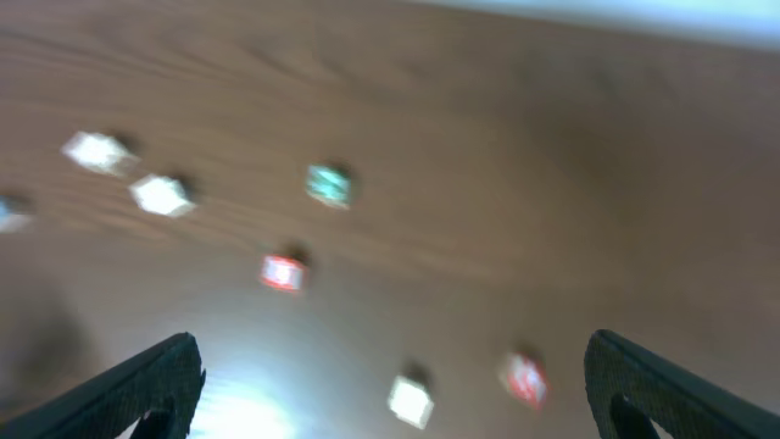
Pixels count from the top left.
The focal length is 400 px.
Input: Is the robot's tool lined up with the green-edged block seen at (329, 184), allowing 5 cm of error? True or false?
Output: False.
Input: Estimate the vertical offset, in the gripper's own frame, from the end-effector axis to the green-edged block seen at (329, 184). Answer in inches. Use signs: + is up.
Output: -2.9
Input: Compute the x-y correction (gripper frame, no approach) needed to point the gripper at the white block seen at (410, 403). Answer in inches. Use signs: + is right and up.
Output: 0.9, -10.3
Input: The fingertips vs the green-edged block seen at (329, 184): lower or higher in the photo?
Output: Lower.
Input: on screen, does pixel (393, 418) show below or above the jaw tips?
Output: Below.
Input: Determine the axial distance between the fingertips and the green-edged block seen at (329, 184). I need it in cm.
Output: 33.1
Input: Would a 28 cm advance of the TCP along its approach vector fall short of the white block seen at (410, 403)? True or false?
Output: False.
